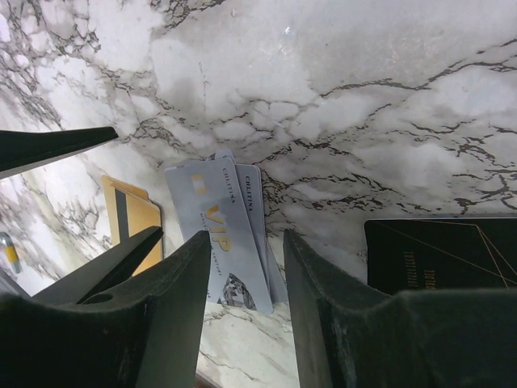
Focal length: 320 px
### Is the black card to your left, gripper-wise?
No

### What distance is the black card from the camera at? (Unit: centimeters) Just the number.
11.0

